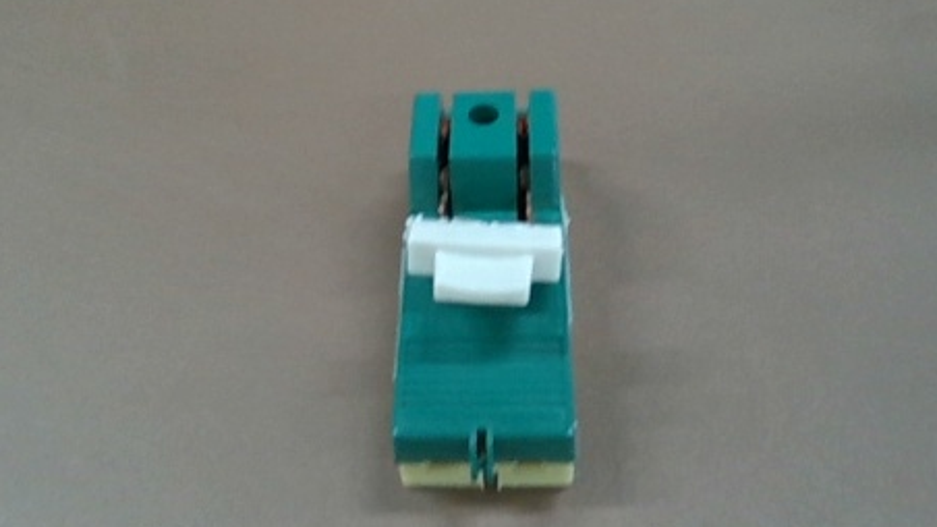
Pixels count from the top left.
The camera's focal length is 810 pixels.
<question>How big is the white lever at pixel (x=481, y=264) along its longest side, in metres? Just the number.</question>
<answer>0.037</answer>
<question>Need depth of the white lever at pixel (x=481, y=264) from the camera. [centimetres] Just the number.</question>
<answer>19.0</answer>
